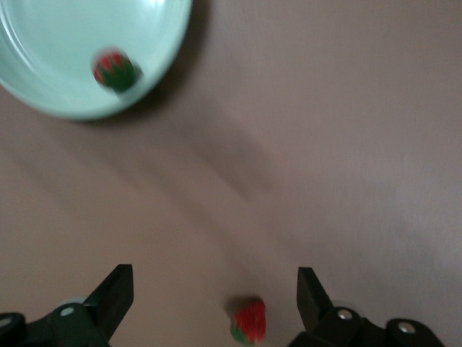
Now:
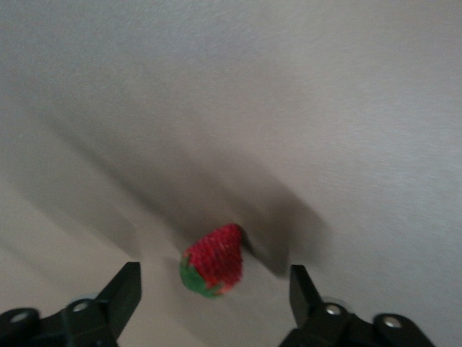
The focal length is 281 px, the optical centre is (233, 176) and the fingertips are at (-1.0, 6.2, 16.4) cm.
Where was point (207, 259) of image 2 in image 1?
[248, 325]
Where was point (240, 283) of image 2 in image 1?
[265, 337]
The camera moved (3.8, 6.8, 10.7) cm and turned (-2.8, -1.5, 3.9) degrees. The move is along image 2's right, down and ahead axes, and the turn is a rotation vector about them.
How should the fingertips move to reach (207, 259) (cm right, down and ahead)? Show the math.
Same point in image 1: (248, 325)
Lens distortion: small
Without the rotation = (248, 325) rotated by (2.8, 1.5, -3.9) degrees = (264, 307)
Shift in x = 264 - 207 = 57 px
Pixels from centre = 264 - 233 = 31 px
Depth = (focal length * move right - pixels from centre * move ahead) / shift = (281 * 3.8 - 31 * 10.7) / 57 = (1067.8 - 331.7) / 57 = 736.1 / 57 = 12.9 cm
Right of the camera = (x - centre x) * depth / focal length = (207 - 233) * 12.9 / 281 = -1.2 cm
Down from the camera = (y - centre y) * depth / focal length = (259 - 176) * 12.9 / 281 = 3.8 cm
Offset = (right, down, depth) - fingertips = (-1.2, 3.8, 12.9) - (-1.0, 6.2, 16.4) = (-0.2, -2.4, -3.5) cm
Is that point where the fingertips would close? no
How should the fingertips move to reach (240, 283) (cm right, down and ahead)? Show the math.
Same point in image 1: (265, 337)
Lens distortion: too large to triangulate
Depth by eye ≈ 16.2 cm
Right of the camera = (x - centre x) * depth / focal length = (240 - 233) * 16.2 / 281 = 0.4 cm
Down from the camera = (y - centre y) * depth / focal length = (283 - 176) * 16.2 / 281 = 6.2 cm
Offset = (right, down, depth) - fingertips = (0.4, 6.2, 16.2) - (-1.0, 6.2, 16.4) = (1.4, 0.0, -0.2) cm
Is that point where the fingertips would close? yes
